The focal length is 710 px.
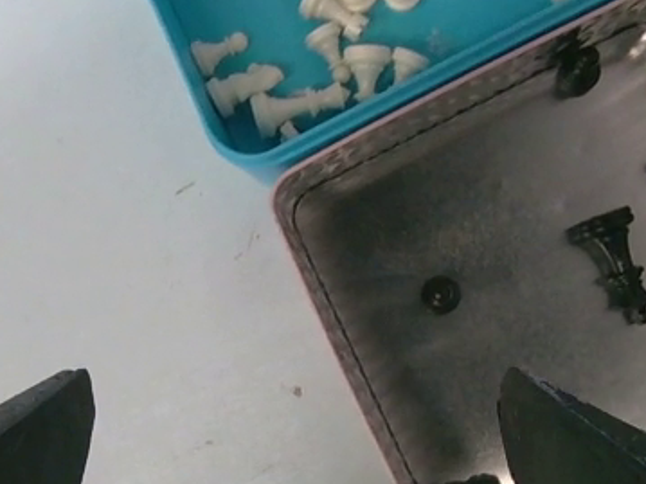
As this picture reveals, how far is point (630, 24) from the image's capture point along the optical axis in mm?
286

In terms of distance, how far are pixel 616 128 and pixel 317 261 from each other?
132 millimetres

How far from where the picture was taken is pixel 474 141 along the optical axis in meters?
0.298

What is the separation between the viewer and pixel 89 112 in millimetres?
333

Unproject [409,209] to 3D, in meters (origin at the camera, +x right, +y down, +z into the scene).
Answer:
(0.036, -0.013, 0.300)

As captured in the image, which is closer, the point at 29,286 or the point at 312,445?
the point at 312,445

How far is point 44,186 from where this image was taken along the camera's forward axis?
334mm

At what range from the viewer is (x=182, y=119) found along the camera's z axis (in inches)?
12.78

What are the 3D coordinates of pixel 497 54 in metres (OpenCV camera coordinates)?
(0.060, -0.065, 0.253)

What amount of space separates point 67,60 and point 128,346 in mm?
139

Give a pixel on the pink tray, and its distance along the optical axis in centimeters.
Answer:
[510, 211], 29.4 centimeters

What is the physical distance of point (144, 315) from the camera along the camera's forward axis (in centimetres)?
31.9

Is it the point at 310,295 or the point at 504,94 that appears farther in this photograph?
the point at 504,94

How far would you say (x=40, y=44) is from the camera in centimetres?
34.0

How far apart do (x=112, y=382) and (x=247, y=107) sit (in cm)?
13.9

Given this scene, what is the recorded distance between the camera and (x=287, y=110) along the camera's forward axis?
0.302 meters

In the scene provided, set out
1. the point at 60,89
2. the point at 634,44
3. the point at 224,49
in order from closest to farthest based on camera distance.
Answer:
the point at 634,44 → the point at 224,49 → the point at 60,89

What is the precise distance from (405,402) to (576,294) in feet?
0.269
